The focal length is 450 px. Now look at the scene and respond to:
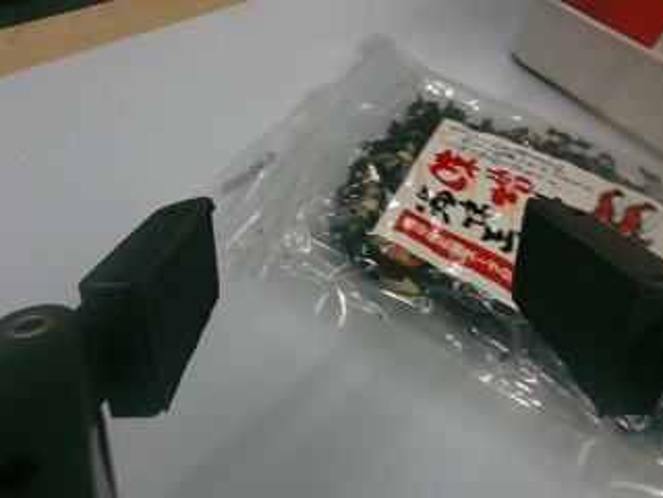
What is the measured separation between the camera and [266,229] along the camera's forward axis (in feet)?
0.64

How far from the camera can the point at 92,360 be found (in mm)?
67

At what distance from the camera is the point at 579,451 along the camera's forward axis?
0.547 ft

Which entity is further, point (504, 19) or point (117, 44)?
point (504, 19)

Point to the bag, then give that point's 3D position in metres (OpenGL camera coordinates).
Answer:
(477, 208), at (0.066, 0.018, -0.203)

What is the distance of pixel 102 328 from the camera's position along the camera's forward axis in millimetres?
71

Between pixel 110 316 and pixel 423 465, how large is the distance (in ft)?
0.43

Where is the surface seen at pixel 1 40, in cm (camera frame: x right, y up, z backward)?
(-20.7, 13.1, -28.3)

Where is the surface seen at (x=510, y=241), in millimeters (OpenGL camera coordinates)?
(78, 3, -194)

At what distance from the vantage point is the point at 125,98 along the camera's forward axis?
0.801 feet

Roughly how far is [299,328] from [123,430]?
71 mm

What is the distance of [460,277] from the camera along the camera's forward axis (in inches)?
7.18

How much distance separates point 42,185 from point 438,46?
0.26 m

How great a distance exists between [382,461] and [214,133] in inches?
6.94

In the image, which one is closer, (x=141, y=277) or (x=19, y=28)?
(x=141, y=277)

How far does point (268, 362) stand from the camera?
173 millimetres

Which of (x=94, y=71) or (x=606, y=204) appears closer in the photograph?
(x=606, y=204)

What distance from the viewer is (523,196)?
210 millimetres
